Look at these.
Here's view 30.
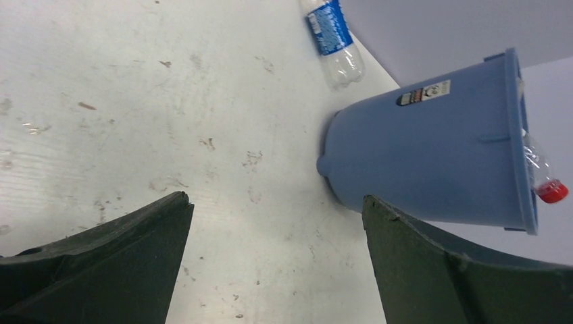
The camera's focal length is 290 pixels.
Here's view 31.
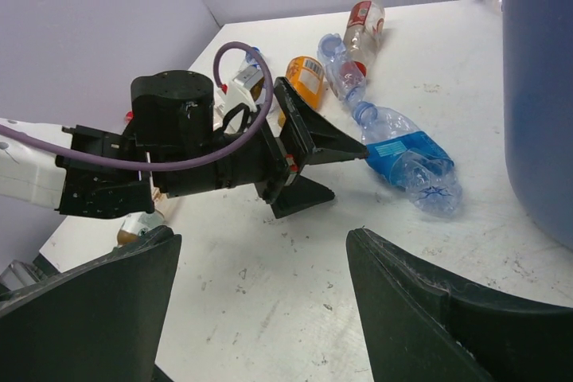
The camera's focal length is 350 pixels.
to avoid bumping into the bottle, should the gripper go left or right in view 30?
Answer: left
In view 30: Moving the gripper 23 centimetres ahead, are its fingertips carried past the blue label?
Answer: nope
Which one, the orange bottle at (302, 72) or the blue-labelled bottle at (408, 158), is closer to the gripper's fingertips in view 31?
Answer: blue-labelled bottle
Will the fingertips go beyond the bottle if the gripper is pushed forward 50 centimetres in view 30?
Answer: yep
